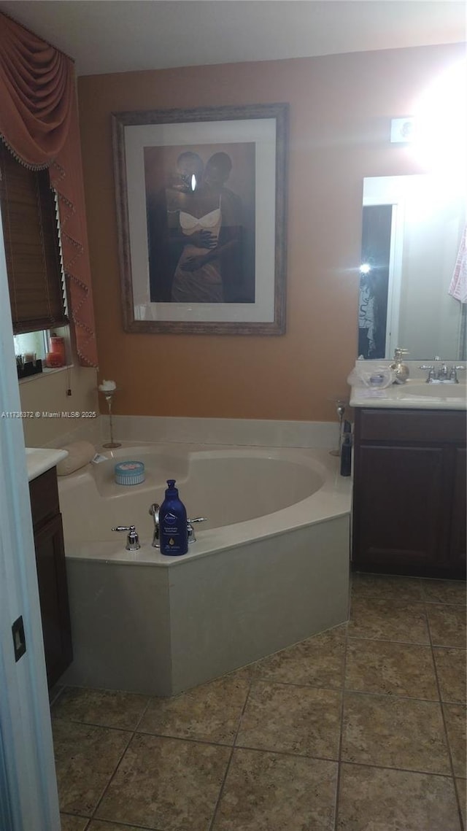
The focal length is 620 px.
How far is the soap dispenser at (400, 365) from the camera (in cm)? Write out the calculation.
Opposite edges: (398, 347), (400, 384)
Actual span ≈ 18.0 cm
Span in the image = √((400 − 398)² + (384 − 347)²) = 37 px
Depth = focal length × actual span ÷ span in the image = 620 × 18.0 ÷ 37 = 301.6 cm
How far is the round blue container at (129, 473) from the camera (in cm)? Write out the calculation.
Opposite edges: (114, 473), (145, 473)
Actual span ≈ 15.2 cm
Span in the image = 145 − 114 = 31 px
Depth = focal length × actual span ÷ span in the image = 620 × 15.2 ÷ 31 = 304.0 cm
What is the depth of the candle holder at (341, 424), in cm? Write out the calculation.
Opposite edges: (342, 400), (335, 456)
Actual span ≈ 28.3 cm
Span in the image = √((342 − 335)² + (456 − 400)²) = 56 px
Depth = focal length × actual span ÷ span in the image = 620 × 28.3 ÷ 56 = 313.3 cm
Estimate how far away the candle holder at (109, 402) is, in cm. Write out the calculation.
Opposite edges: (108, 390), (112, 450)
Actual span ≈ 33.2 cm
Span in the image = √((112 − 108)² + (450 − 390)²) = 60 px
Depth = focal length × actual span ÷ span in the image = 620 × 33.2 ÷ 60 = 343.1 cm
